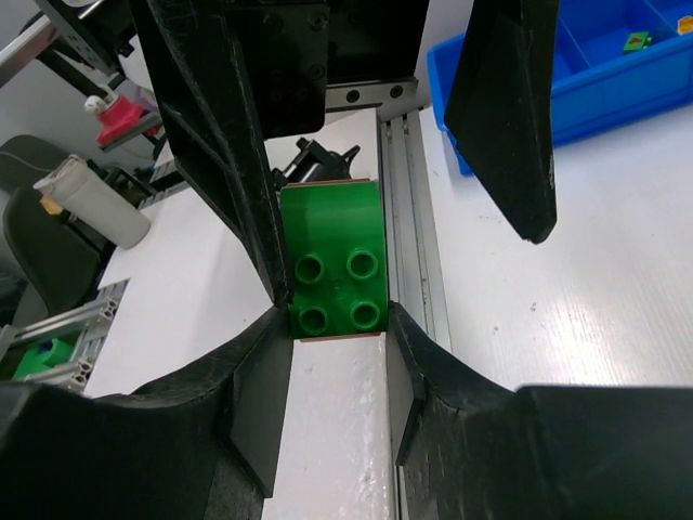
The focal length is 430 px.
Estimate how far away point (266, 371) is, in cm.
10.1
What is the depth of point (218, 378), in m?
0.081
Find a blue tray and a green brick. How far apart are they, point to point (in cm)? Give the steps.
Blue tray: pixel (607, 89), depth ≈ 44.0 cm
Green brick: pixel (332, 221), depth ≈ 12.9 cm
Difference in the image plane ≈ 31.7 cm
Depth difference = 44.0 − 12.9 = 31.1 cm
Total distance = √(difference in the image plane² + depth difference²) = √(31.7² + 31.1²) = 44.4 cm
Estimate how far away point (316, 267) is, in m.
0.130
